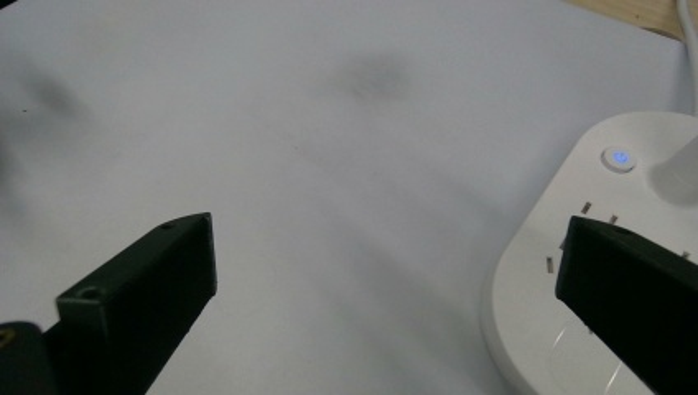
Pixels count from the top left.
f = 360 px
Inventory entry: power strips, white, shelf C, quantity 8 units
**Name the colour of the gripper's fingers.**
Black

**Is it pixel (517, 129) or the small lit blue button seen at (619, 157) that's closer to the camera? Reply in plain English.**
Should be the small lit blue button seen at (619, 157).

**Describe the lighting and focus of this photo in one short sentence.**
The lighting is dim and the image is somewhat soft and grainy.

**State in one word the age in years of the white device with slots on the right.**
Can't tell from the photo.

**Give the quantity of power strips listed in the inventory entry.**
8 units

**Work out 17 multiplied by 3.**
51

